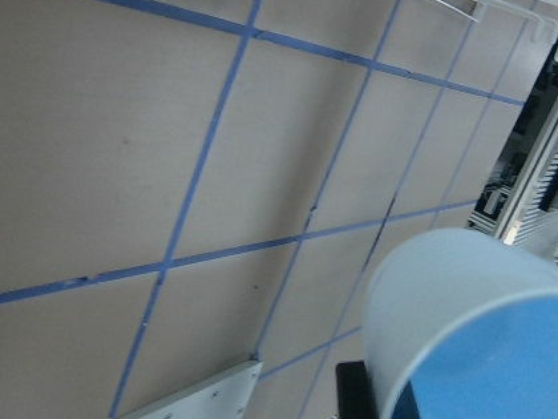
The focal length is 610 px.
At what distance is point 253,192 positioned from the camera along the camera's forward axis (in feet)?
2.397

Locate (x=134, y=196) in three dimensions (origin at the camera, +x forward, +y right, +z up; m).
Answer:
(0.575, -0.132, 0.013)

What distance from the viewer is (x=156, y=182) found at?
0.587m

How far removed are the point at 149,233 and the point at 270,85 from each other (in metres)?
0.196

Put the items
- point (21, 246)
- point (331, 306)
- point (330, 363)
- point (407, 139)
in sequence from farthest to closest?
point (330, 363), point (331, 306), point (407, 139), point (21, 246)

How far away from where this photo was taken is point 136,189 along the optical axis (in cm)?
56.9

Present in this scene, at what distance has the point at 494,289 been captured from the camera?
13.4 cm

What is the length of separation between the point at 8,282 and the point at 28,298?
3.2cm

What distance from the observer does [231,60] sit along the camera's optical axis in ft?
1.901

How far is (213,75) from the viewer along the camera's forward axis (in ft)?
1.868

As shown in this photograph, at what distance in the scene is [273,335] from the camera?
978 millimetres

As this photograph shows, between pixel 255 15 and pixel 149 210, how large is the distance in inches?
8.34

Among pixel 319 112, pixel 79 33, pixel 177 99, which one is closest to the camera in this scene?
pixel 79 33

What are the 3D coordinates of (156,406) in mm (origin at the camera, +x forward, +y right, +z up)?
(768, -147, -237)

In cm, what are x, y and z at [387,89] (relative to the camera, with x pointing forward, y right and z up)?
(87.4, 15.7, 17.3)

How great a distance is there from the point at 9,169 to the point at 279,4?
29.2cm

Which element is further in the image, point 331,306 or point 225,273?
point 331,306

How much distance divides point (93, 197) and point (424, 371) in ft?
1.298

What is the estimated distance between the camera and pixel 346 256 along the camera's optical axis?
3.443 feet

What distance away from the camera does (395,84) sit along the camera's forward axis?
2.897 feet

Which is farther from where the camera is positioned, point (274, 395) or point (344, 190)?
point (274, 395)

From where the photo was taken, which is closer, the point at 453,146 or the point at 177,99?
the point at 177,99

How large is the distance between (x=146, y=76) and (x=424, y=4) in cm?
48.2
